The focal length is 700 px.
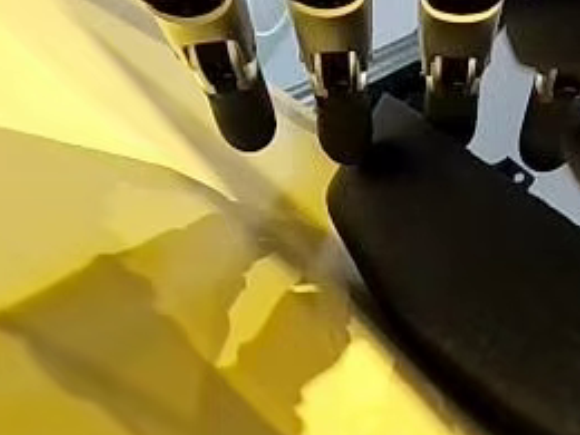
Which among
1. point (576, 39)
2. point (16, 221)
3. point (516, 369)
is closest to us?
point (576, 39)

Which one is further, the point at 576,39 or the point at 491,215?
the point at 491,215

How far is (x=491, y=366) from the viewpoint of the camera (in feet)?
0.468

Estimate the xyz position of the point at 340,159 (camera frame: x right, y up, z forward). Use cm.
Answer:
(1.4, 1.5, 18.9)

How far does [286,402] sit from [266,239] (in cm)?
5.9

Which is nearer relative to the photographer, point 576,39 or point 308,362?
point 576,39

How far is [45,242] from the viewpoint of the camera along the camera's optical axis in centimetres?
11.1

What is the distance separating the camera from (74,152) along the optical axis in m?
0.143

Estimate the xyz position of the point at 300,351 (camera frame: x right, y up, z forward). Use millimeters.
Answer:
(2, -25, 128)

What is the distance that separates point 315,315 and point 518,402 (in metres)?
0.046

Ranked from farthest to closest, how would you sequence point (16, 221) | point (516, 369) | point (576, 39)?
point (516, 369)
point (16, 221)
point (576, 39)

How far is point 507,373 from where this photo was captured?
0.141 m

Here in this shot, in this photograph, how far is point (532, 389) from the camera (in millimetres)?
138

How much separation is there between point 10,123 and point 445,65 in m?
0.094

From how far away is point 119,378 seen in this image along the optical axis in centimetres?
9.3

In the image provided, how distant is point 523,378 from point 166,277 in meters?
0.076

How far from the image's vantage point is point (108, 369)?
9.3 cm

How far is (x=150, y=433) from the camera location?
0.087 meters

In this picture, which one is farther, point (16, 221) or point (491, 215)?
point (491, 215)

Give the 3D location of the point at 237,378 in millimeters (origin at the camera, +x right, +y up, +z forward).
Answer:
(-8, -25, 109)

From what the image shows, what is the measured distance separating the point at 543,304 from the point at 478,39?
0.061m

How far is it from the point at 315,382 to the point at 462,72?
8.7cm

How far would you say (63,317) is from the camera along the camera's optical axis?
0.320 ft
